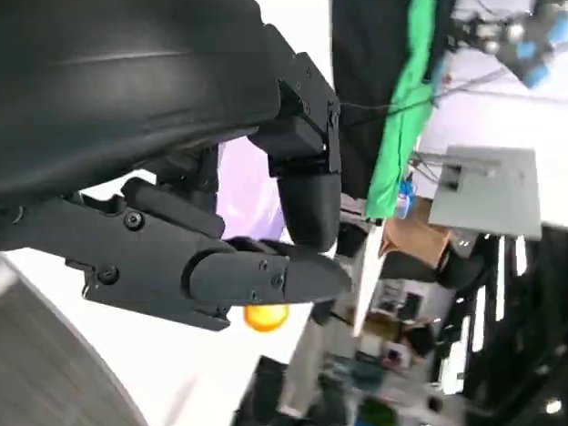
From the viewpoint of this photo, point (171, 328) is 33 centimeters away.
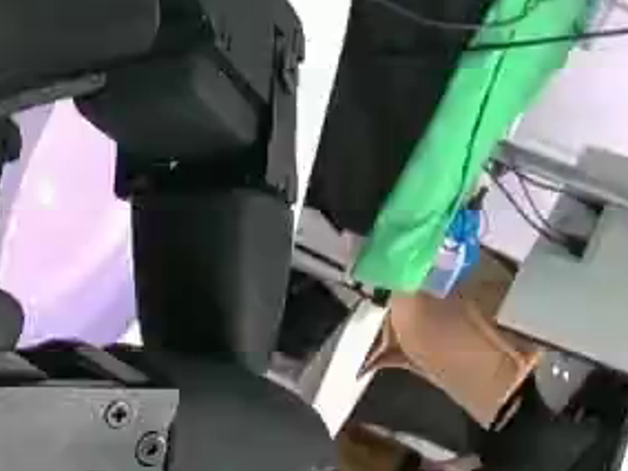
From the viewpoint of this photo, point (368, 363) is 143 centimeters away.
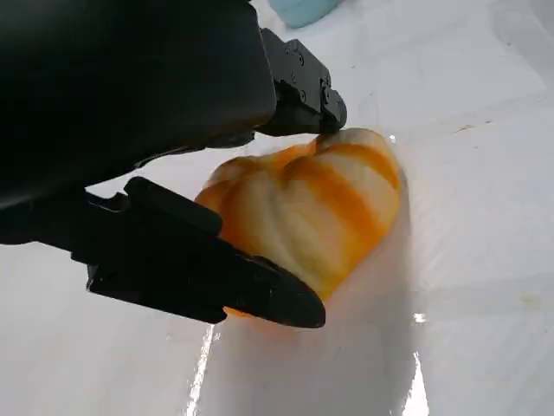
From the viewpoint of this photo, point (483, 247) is 13 centimeters away.
